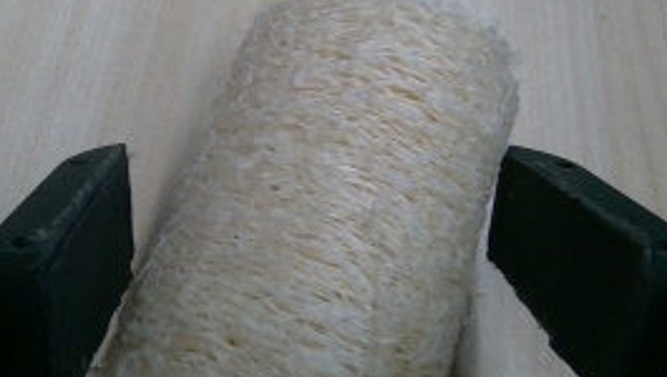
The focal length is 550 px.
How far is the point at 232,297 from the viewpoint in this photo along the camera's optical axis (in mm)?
66

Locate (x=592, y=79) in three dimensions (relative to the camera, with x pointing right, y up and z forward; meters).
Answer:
(0.063, 0.027, 0.141)

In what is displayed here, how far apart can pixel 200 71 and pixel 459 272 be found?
0.251 feet

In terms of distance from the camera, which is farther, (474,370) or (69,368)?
(474,370)

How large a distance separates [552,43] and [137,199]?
0.354 feet

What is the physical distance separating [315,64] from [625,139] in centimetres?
9.4

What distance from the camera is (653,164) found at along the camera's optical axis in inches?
5.37

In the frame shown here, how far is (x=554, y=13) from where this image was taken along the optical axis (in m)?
0.145

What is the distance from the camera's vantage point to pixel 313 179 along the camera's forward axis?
71mm

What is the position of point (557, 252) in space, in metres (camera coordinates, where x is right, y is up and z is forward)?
(0.032, -0.009, 0.084)

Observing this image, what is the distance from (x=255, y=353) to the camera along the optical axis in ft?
0.210

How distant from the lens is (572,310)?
0.271 feet

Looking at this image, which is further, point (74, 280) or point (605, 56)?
point (605, 56)

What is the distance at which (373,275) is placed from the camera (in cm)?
7.0

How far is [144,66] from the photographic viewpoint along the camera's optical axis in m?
0.122

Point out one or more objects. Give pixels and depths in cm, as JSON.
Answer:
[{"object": "loofah", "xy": [323, 232], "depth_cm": 6.9}]

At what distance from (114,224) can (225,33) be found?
0.065 meters

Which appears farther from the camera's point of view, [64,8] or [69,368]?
[64,8]
